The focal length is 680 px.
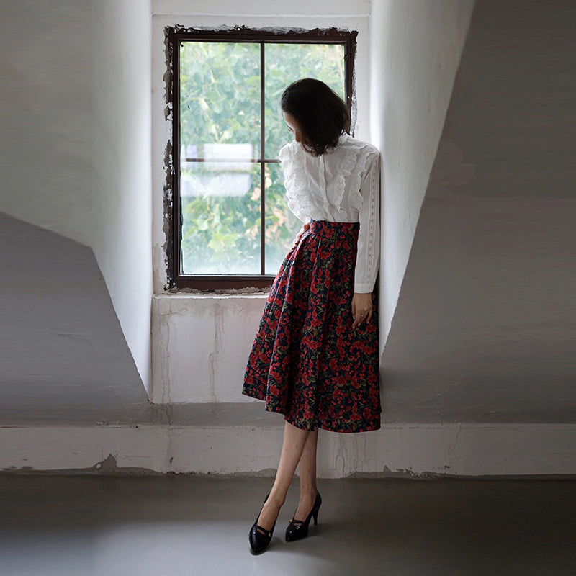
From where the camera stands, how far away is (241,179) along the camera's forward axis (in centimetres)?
274

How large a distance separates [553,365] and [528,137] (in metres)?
1.10

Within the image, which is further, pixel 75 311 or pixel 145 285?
pixel 145 285

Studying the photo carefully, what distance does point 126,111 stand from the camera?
7.00 ft

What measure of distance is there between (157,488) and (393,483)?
36.3 inches

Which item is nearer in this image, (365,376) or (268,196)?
(365,376)

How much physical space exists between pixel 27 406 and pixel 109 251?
1018 millimetres

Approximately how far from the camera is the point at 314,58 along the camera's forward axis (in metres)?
2.70

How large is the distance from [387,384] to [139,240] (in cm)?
102

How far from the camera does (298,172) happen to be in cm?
221

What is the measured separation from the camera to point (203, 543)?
2.19 metres

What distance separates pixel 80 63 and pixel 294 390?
1176mm

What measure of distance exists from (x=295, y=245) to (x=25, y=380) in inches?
42.4

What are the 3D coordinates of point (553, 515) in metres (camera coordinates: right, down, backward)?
(0.94, 0.81, -2.41)

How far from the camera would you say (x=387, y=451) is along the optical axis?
2729 millimetres

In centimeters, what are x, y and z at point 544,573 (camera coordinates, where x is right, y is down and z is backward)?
(76, 84, -201)

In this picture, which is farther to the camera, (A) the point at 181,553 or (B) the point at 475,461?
(B) the point at 475,461

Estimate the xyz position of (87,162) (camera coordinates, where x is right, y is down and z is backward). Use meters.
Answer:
(-0.50, -0.31, -1.70)

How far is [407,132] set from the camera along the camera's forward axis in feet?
5.75

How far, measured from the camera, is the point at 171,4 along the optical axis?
102 inches

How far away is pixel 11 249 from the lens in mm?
1808
